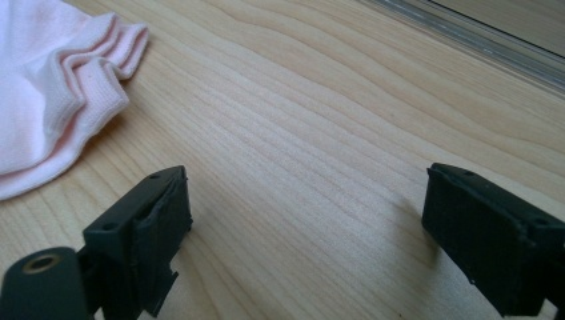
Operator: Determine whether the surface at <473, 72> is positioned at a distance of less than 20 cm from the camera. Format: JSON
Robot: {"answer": true}
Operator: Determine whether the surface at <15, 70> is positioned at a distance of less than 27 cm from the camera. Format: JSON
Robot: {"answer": true}
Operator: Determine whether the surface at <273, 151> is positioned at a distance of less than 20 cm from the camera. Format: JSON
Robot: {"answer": true}
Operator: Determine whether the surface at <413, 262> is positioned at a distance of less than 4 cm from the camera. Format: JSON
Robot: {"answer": false}
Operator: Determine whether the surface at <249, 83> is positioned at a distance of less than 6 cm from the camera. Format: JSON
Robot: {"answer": false}
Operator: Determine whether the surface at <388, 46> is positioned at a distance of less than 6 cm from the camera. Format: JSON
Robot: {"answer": false}
